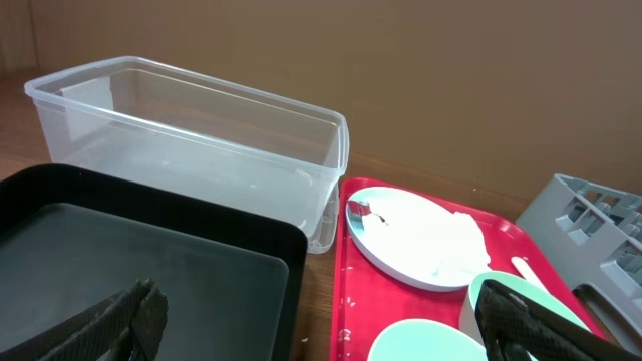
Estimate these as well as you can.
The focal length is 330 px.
[request] closest to cam between the black tray near (140, 262) and the point at (475, 190)?
[reply] The black tray near (140, 262).
[request] Is the camera more than 35cm away from the point at (480, 159)? True or false?
[reply] True.
[request] So how far away from us is the point at (425, 187) in this picture? In cm, please.
[reply] 58.1cm.
[request] Checking: how far is the point at (134, 335) from my camera right now? In cm, please.
[reply] 8.1cm.
